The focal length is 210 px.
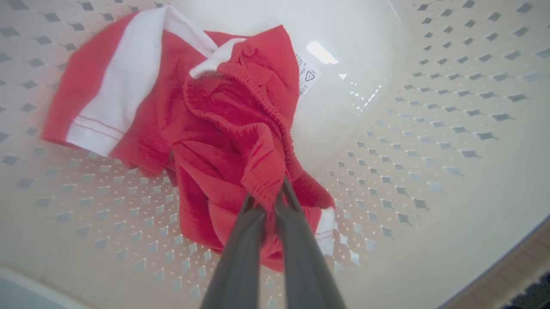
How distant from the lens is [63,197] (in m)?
0.140

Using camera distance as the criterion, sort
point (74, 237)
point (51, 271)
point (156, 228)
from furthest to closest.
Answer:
1. point (156, 228)
2. point (74, 237)
3. point (51, 271)

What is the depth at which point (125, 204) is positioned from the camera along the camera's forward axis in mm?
175

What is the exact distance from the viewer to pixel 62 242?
0.123m

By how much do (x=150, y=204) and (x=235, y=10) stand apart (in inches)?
7.63

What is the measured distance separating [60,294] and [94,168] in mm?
104

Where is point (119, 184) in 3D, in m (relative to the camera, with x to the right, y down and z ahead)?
(-0.143, 0.019, 0.184)

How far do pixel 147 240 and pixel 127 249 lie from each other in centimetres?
1.7

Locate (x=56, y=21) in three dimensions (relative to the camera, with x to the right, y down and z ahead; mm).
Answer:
(-133, -85, 114)

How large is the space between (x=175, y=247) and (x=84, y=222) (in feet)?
0.224

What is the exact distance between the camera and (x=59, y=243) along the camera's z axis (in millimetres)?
122

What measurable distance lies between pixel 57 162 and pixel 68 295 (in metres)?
0.097

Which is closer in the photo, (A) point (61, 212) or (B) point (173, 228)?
(A) point (61, 212)

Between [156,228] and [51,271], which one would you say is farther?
[156,228]

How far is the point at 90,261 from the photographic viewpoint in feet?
0.417

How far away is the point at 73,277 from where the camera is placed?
4.50 inches

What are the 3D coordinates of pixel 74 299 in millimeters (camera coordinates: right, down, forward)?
(-114, 76, 107)

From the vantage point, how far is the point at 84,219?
0.468ft

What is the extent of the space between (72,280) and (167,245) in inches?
2.55

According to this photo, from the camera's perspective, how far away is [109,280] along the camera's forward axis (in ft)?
0.414

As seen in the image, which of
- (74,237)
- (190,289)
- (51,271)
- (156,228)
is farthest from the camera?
(156,228)

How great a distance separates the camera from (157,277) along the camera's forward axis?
0.147 m
